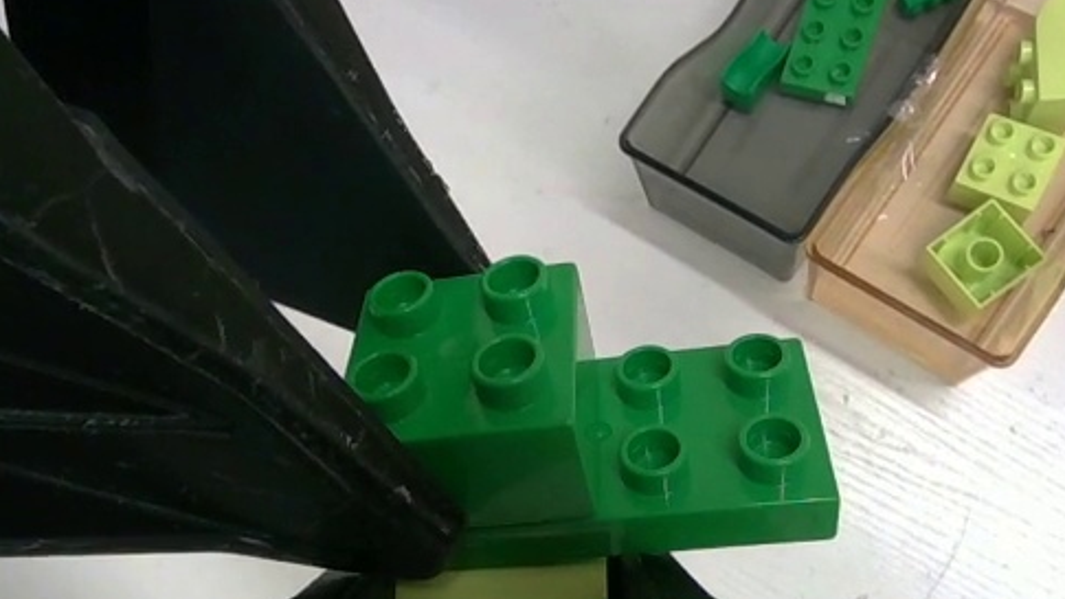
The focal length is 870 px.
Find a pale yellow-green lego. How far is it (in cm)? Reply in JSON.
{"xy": [1050, 80], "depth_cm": 32.3}
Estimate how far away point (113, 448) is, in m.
0.09
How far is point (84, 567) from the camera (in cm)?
42.8
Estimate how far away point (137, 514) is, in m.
0.10
